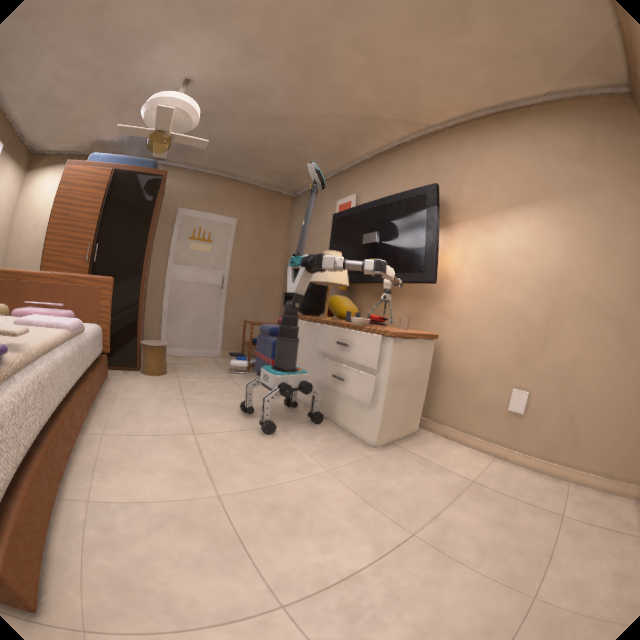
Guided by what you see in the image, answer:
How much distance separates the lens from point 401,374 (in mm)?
1594

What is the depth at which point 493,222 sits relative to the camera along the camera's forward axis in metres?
1.509

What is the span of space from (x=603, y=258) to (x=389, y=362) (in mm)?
1549

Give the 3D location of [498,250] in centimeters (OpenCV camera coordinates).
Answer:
(124.1, -48.3, 148.9)

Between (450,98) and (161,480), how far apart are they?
3169 mm

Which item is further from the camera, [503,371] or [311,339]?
[311,339]

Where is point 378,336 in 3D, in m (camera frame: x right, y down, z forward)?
(0.362, 0.102, 1.597)

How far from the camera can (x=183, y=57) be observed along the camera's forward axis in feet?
3.597

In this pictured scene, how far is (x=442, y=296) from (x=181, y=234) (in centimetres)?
323.0

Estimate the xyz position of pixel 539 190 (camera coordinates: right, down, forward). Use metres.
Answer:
(1.489, -0.878, 1.183)

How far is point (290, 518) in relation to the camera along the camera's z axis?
0.858 metres

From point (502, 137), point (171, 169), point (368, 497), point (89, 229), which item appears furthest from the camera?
point (171, 169)

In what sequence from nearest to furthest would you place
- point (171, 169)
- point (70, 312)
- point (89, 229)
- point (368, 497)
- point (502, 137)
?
point (368, 497) < point (502, 137) < point (70, 312) < point (89, 229) < point (171, 169)

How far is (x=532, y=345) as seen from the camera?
1.271 m

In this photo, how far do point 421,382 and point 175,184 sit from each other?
3808 millimetres

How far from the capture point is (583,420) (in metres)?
0.905

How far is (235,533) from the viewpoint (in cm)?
71.7

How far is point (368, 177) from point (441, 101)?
124.6cm

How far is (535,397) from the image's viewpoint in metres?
1.209

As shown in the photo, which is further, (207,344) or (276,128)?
(207,344)

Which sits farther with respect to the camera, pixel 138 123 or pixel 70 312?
pixel 138 123

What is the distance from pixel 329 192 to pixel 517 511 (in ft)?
12.138

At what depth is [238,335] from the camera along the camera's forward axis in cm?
376.9
